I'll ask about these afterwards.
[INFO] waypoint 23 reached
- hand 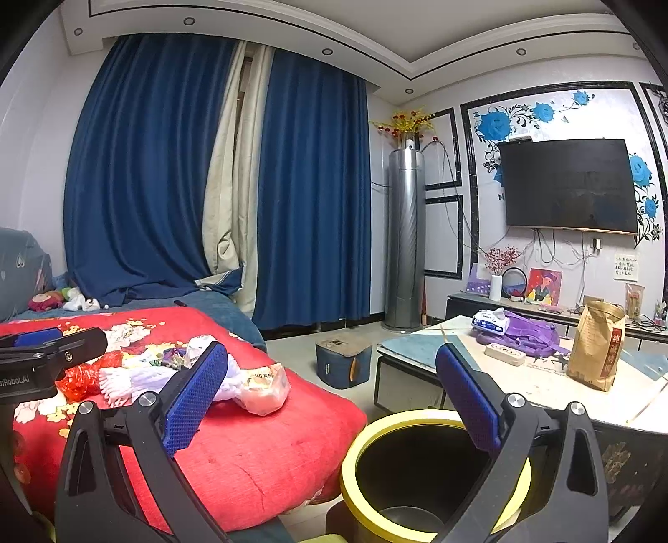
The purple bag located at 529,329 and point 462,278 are 147.5 cm apart.
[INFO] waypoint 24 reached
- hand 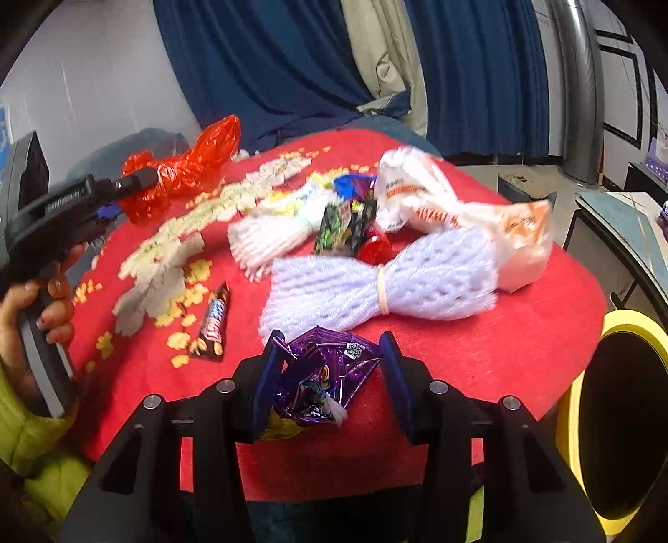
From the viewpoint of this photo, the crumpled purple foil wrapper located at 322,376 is 11.0 cm away.
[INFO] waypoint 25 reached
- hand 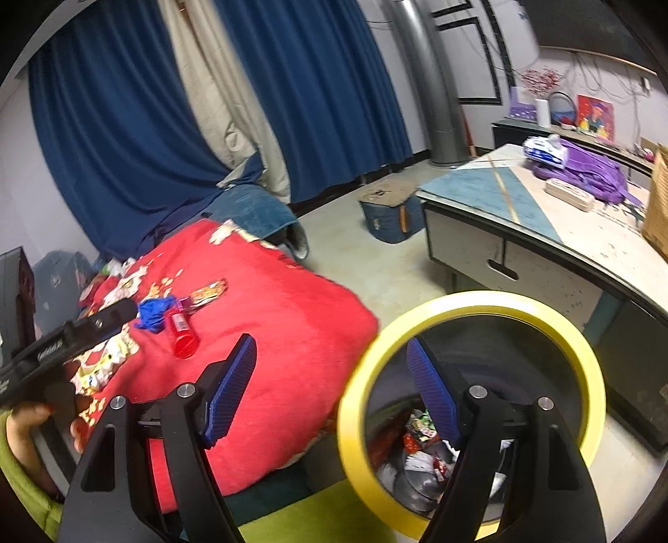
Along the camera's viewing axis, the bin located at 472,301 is 26.4 cm out.
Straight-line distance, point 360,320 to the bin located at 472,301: 13.5 cm.
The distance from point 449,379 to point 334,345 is 14.8 cm.
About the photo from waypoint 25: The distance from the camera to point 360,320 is 25.0 cm.
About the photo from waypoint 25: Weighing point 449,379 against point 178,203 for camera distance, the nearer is point 449,379.
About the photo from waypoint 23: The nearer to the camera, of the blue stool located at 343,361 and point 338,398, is point 338,398.
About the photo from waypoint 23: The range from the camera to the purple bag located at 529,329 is 79.5 cm.
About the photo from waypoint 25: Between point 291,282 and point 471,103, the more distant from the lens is point 471,103.
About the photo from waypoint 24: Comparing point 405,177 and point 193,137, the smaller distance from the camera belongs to point 405,177.
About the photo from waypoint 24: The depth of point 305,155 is 50.1 cm.
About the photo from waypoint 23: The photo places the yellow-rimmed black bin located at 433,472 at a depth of 34.7 cm.
